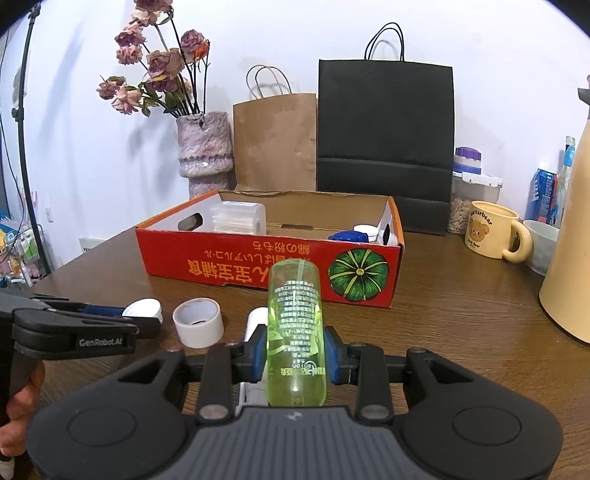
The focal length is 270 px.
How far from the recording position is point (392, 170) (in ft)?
1.50

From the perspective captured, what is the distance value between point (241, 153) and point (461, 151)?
1.564 ft

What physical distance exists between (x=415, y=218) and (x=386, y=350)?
0.34 meters

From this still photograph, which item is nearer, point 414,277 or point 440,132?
point 414,277

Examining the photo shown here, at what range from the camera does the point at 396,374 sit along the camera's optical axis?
0.09 meters

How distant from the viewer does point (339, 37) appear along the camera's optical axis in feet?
1.47

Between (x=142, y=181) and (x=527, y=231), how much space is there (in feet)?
3.35

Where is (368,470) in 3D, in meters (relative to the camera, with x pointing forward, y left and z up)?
(0.038, -0.013, -0.037)

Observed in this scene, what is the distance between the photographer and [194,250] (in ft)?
1.00

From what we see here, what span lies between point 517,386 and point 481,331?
0.258ft

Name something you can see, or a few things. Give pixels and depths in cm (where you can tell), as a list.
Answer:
- tall beige jug [570, 266]
- red cardboard box [240, 264]: 29.7 cm
- yellow bear mug [492, 235]: 36.4 cm
- green translucent bottle [295, 329]: 13.0 cm
- bowl [540, 246]

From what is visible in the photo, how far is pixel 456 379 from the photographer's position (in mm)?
69

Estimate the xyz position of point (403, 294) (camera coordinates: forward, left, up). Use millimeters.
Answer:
(298, -124, -32)

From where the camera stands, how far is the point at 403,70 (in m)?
0.37

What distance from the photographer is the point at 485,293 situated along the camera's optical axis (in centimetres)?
28.9

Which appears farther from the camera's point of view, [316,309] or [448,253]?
[448,253]

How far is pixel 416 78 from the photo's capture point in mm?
367

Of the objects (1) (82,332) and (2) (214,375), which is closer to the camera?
(2) (214,375)
